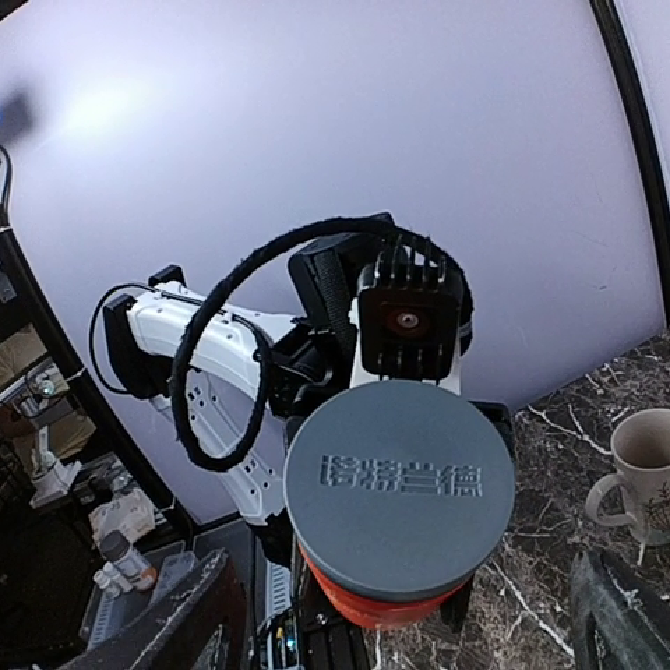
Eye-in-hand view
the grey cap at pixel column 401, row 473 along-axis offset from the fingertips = 1.7 cm.
